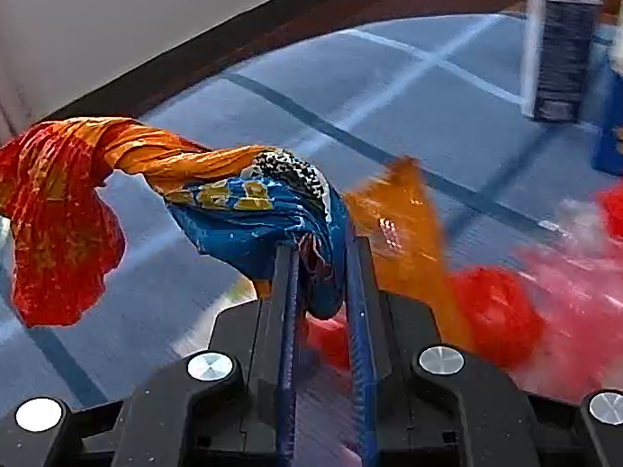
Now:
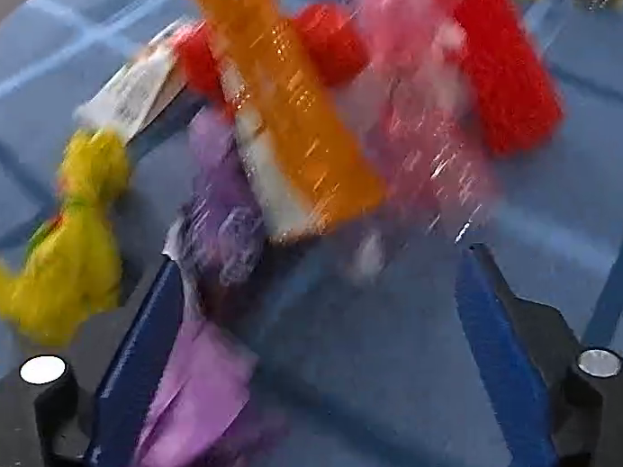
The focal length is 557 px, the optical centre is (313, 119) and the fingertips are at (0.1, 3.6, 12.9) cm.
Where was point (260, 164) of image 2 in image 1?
out of view
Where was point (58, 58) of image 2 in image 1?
[147, 249]
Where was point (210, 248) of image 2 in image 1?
out of view
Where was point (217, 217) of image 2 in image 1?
out of view
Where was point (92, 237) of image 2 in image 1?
out of view
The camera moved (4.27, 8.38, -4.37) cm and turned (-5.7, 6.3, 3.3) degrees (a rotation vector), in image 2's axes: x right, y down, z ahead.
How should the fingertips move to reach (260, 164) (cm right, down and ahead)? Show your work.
Same point in image 1: out of view, so can't triangulate
Estimated depth ~ 18.5 cm
Right of the camera = (x - centre x) * depth / focal length = (260 - 313) * 18.5 / 557 = -1.8 cm
Down from the camera = (y - centre y) * depth / focal length = (164 - 119) * 18.5 / 557 = 1.5 cm
From the fingertips = (right, down, depth) - fingertips = (-1.8, 1.5, 18.5) - (0.1, 3.6, 12.9) = (-1.9, -2.1, 5.6) cm
Between the fingers? no
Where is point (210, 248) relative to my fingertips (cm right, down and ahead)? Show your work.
Same point in image 1: out of view, so can't triangulate
Estimated depth ~ 17.4 cm
Right of the camera ~ -3.3 cm
Down from the camera ~ 4.2 cm
From the fingertips = (right, down, depth) - fingertips = (-3.3, 4.2, 17.4) - (0.1, 3.6, 12.9) = (-3.4, 0.6, 4.5) cm
Between the fingers? no
